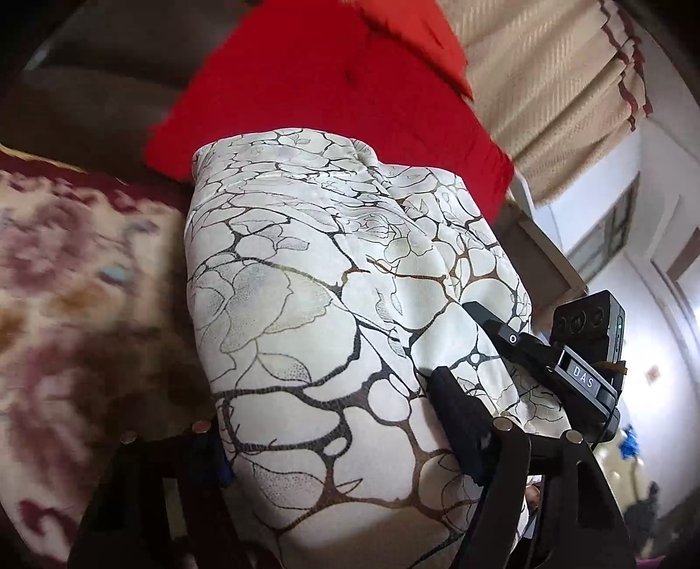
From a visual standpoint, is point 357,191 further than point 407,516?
Yes

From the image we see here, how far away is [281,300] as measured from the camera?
0.300ft

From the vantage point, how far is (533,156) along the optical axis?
903mm

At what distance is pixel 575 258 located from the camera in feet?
6.689

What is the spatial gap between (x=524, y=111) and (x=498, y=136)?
19.6cm

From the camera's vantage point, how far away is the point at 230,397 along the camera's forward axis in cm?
7.3

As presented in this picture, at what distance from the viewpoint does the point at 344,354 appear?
0.086m

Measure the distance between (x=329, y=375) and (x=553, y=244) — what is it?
1.187 m

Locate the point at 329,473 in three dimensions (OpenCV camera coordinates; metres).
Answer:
(-0.005, 0.048, 0.063)

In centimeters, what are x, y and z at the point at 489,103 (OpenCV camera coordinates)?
(53.7, -75.4, 71.2)

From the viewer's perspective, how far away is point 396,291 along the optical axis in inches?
4.81

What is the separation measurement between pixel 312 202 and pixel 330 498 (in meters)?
0.138

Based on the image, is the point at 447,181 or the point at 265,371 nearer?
the point at 265,371

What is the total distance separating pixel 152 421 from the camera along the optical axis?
0.129 metres

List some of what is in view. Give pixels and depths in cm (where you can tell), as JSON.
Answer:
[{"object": "floral blanket", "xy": [66, 272]}, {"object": "red sheet", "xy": [333, 96], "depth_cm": 39.4}, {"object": "cloth", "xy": [333, 315], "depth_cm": 9.4}]

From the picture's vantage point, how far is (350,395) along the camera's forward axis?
0.077 meters

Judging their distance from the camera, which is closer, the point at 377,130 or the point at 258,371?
the point at 258,371

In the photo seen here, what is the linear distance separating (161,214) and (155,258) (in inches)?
3.01
